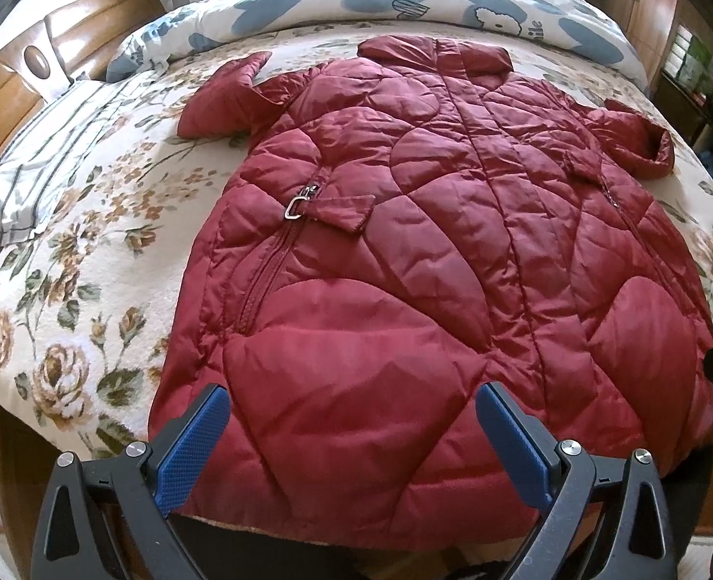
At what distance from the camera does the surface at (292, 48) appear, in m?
approx. 0.603m
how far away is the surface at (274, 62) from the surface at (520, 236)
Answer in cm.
approx. 70.5cm
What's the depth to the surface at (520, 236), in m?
approx. 0.215m
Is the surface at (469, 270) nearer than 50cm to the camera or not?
yes
